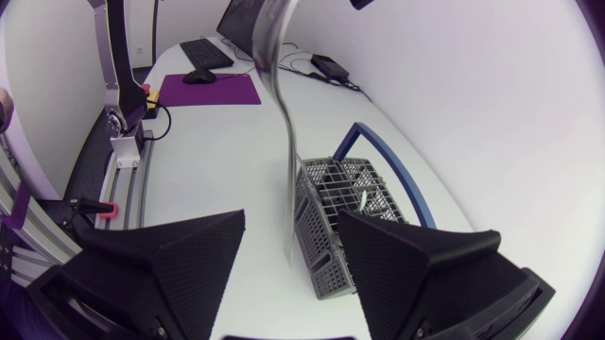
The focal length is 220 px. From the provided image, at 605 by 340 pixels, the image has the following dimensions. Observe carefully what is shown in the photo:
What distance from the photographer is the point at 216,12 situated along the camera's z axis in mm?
1961

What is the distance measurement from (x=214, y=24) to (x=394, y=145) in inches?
94.97

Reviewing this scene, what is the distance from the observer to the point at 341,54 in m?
1.144

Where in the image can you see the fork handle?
(291, 144)

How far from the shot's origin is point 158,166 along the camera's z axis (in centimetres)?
40.6

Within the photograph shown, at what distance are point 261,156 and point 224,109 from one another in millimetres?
221

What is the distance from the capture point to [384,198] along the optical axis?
34.4 cm

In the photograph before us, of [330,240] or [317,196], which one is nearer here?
[330,240]

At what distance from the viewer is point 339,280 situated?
24.8 cm

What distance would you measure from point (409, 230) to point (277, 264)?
318 millimetres

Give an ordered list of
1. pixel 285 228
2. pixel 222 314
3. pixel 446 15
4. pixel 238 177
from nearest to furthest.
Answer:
1. pixel 222 314
2. pixel 285 228
3. pixel 238 177
4. pixel 446 15

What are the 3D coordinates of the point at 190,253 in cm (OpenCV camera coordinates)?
(-3.5, 3.2, 6.2)

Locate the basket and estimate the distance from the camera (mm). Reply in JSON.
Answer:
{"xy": [324, 247], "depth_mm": 286}

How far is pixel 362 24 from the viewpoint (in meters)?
0.940

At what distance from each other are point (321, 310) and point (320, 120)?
1.867ft

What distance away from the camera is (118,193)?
29.0 centimetres

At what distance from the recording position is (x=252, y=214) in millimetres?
393

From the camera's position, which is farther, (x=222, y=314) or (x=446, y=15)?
(x=446, y=15)

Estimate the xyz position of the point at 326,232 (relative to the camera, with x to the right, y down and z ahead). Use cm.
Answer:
(4.4, 10.0, 27.7)
